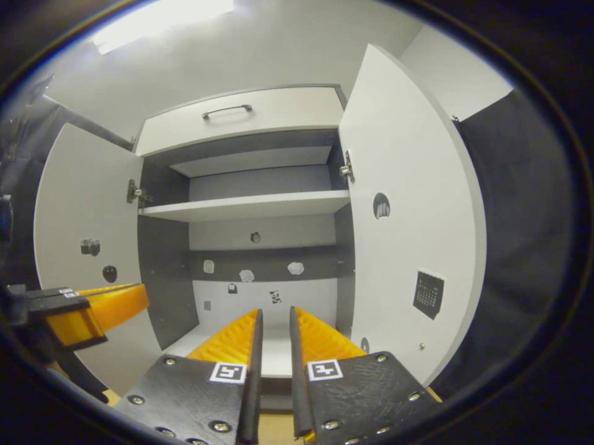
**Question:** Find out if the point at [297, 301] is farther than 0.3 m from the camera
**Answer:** Yes.

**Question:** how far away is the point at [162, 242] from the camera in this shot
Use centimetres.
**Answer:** 42.9 cm.

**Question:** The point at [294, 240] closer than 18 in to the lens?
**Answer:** No.

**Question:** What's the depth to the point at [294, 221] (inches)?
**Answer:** 23.1 in.

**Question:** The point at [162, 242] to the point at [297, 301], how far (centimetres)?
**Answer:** 44.6 cm.

